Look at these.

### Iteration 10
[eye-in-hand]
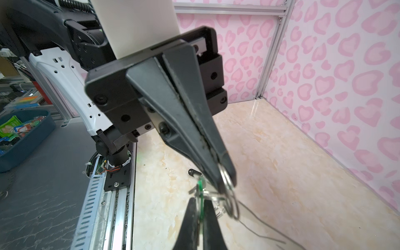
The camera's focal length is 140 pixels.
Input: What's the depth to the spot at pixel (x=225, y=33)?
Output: Approx. 25.5 inches
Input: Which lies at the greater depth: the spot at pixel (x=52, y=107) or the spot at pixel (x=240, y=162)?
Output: The spot at pixel (x=52, y=107)

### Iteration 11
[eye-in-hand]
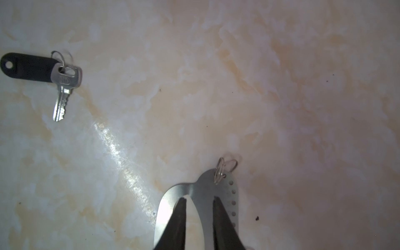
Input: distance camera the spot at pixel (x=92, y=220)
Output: Approx. 5.4 inches
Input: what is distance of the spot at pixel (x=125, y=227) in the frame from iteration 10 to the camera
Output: Approx. 14.0 inches

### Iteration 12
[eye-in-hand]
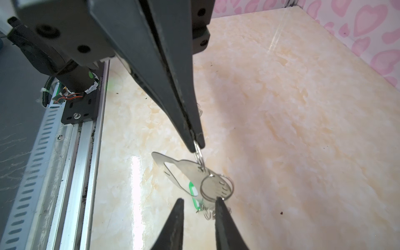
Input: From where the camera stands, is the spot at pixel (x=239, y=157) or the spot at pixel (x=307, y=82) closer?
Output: The spot at pixel (x=239, y=157)
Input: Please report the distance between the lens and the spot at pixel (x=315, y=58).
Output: Approx. 15.9 inches
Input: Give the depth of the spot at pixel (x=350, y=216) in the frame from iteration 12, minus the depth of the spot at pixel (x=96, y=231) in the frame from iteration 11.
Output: 3.4 inches
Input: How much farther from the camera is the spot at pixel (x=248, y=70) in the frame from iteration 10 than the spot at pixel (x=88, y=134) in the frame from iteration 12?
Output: 19.2 inches
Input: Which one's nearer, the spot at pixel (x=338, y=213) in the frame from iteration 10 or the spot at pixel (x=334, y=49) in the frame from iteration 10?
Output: The spot at pixel (x=338, y=213) in the frame from iteration 10
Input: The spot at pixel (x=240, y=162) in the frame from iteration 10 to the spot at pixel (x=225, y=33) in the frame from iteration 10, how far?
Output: Approx. 21.4 inches
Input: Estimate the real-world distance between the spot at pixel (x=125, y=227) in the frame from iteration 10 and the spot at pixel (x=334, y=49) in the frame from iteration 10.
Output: Approx. 33.7 inches
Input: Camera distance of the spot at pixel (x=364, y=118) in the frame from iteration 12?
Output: Approx. 12.1 inches
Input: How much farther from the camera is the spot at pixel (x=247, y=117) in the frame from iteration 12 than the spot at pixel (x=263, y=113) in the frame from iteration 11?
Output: 6.6 inches
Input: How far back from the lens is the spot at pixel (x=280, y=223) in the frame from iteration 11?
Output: Approx. 5.7 inches
